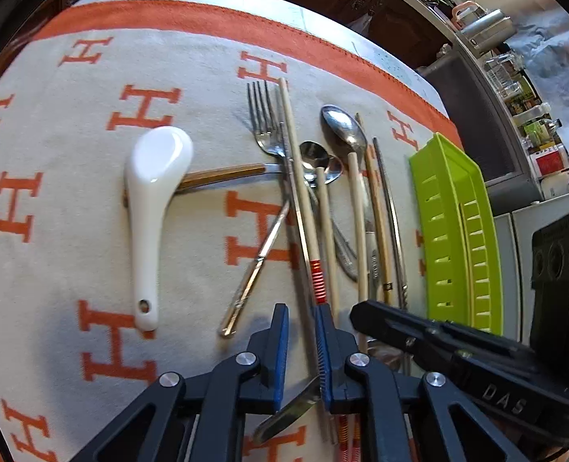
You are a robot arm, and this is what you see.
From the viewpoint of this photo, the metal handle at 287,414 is 112 mm away.
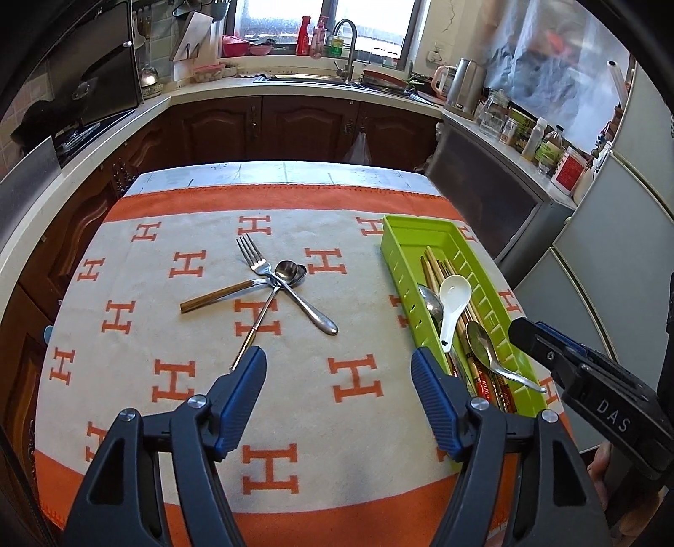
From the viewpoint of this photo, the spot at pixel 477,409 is 71 mm away.
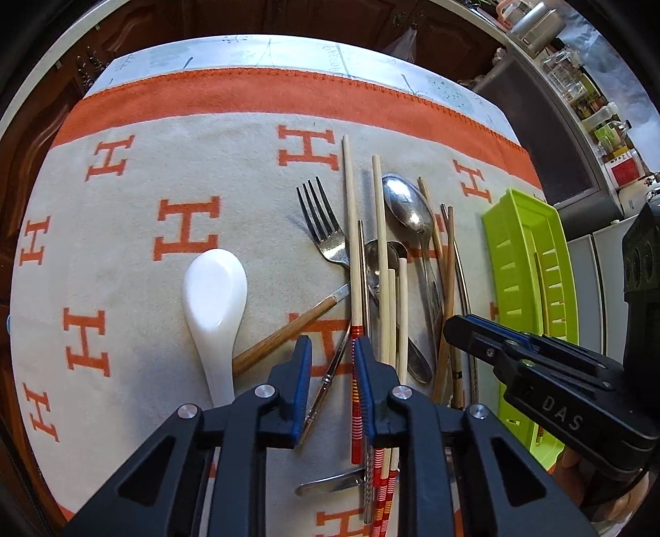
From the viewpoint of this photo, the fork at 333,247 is 165 mm away.
